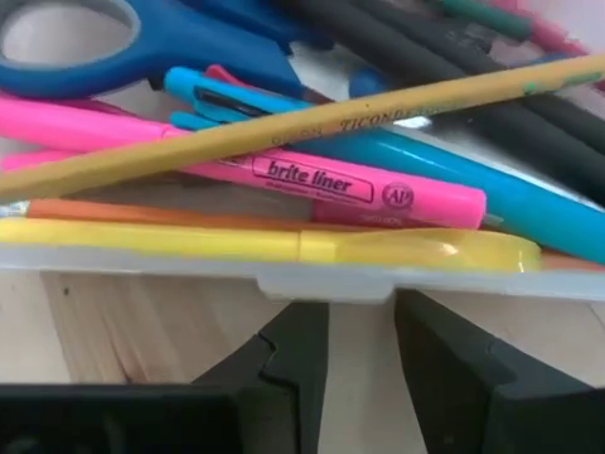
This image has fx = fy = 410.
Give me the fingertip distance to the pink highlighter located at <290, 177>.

about 0.038 meters

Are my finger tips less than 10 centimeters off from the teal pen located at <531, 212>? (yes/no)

yes

